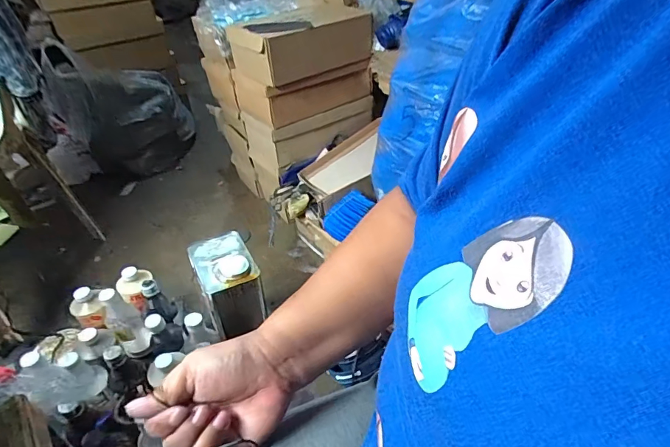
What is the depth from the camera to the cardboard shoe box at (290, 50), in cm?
102.0
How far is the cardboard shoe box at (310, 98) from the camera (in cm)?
109.4
